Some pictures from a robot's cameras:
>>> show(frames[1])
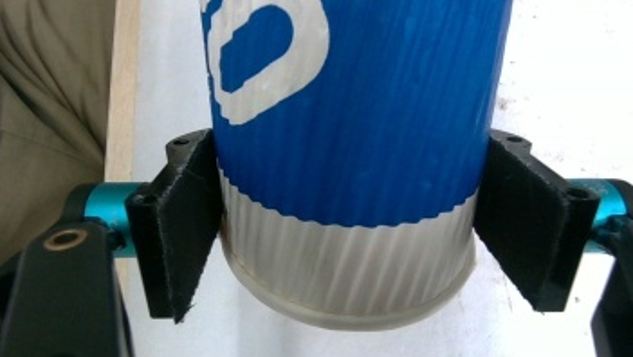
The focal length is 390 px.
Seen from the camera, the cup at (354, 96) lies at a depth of 0.068 m.
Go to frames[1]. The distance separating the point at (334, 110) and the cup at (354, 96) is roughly 0.004 m.
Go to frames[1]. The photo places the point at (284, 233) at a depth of 0.082 m.
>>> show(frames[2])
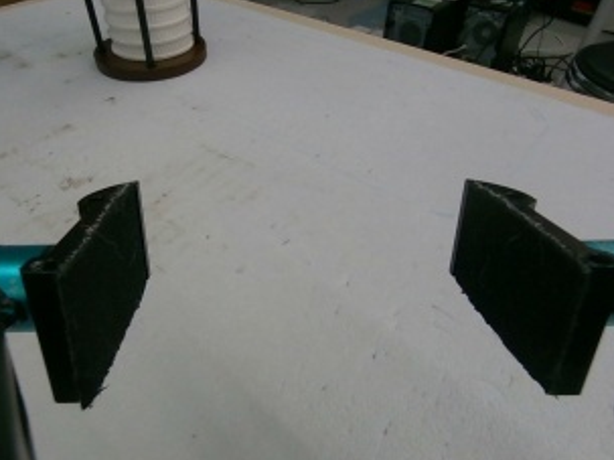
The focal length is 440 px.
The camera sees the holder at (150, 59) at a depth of 0.377 m.
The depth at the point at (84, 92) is 0.366 m.
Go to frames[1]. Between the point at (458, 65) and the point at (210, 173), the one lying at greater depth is the point at (210, 173).
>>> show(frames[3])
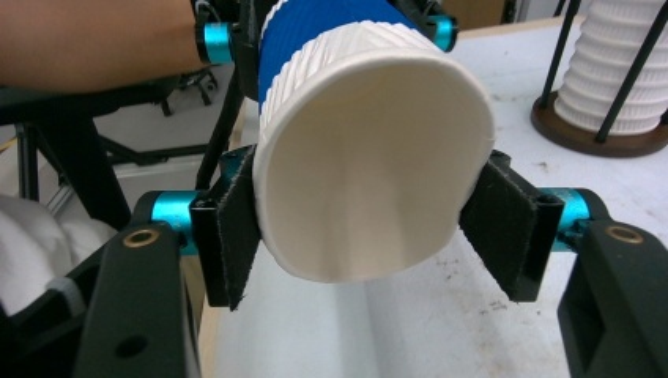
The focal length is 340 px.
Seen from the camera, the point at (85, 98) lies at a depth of 0.344 m.
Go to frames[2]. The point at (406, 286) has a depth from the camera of 0.229 m.
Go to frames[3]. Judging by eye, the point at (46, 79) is 0.303 m from the camera.
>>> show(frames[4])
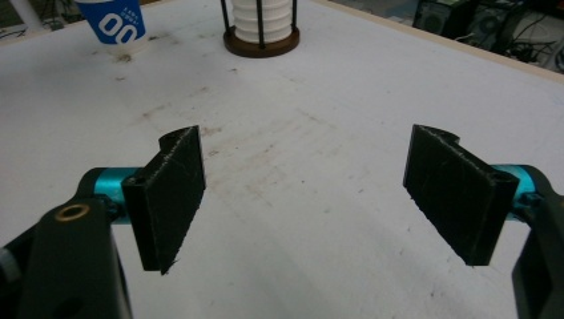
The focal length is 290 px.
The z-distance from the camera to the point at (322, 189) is 0.221 m.
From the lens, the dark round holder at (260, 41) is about 0.363 m away.
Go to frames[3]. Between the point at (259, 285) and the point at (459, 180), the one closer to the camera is the point at (459, 180).
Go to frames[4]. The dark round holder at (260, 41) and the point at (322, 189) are 0.229 m apart.
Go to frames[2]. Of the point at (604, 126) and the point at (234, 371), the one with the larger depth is the point at (604, 126).
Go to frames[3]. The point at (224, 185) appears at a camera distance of 0.081 m.
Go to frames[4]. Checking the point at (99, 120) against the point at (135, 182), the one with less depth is the point at (135, 182).
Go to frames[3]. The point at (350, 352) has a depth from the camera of 0.184 m.
